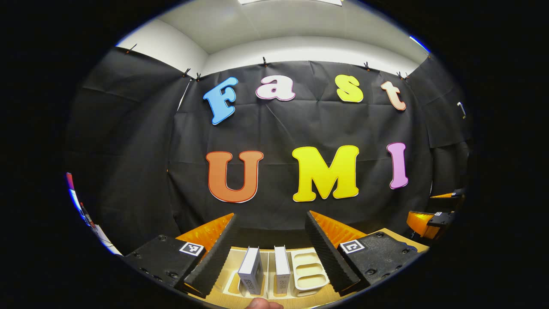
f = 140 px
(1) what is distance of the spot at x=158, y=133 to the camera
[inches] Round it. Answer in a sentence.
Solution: The camera sees the spot at x=158, y=133 at a depth of 20 in.
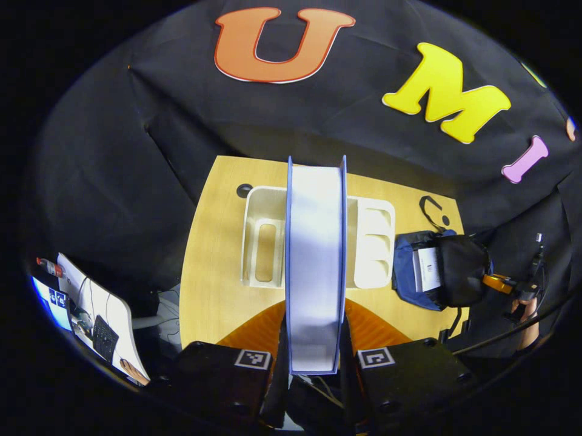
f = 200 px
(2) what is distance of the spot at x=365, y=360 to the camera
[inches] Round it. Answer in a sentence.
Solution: The camera sees the spot at x=365, y=360 at a depth of 2 in.
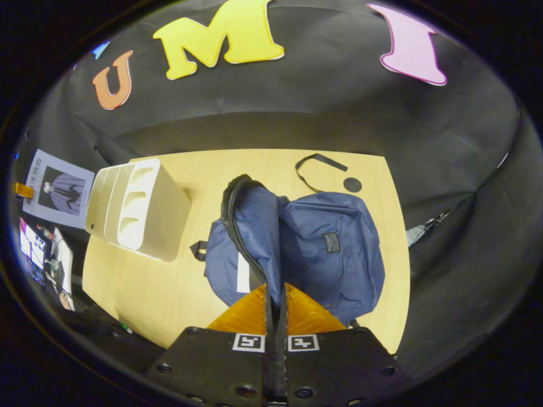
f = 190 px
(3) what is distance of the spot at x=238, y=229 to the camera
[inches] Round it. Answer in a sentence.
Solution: The camera sees the spot at x=238, y=229 at a depth of 6 in.
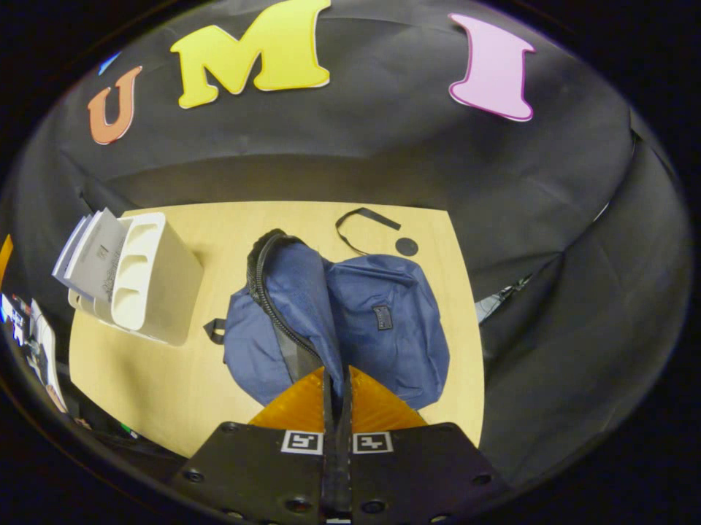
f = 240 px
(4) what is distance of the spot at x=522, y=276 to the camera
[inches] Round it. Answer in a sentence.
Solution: The camera sees the spot at x=522, y=276 at a depth of 29 in.
